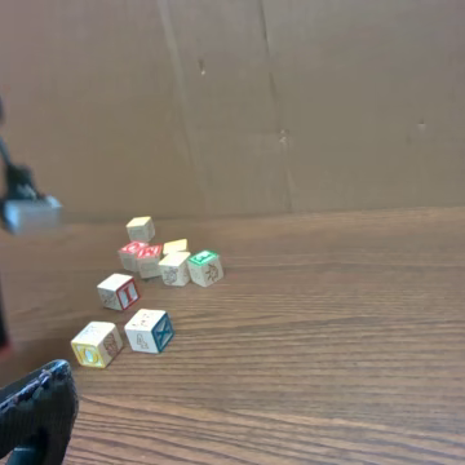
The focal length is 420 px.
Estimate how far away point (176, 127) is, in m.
0.642
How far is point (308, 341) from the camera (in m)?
0.384
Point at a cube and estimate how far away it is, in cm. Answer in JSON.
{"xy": [119, 295], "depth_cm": 47.0}
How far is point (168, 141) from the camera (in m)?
0.657
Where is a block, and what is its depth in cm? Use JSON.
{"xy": [147, 328], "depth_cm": 39.1}
